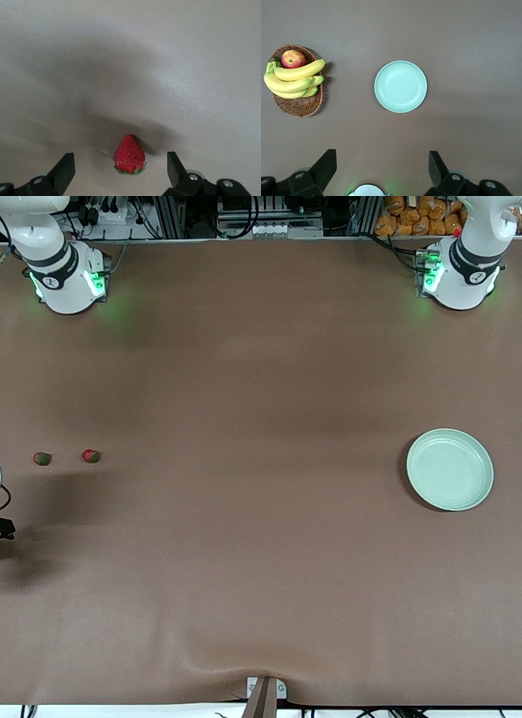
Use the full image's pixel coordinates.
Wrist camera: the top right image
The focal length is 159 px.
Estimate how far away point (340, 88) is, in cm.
63.6
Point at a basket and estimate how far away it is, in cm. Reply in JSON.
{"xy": [300, 106], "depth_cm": 64.7}
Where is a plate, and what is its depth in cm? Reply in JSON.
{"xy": [400, 86], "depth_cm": 62.0}
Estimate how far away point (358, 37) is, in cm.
59.5
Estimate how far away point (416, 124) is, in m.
0.651
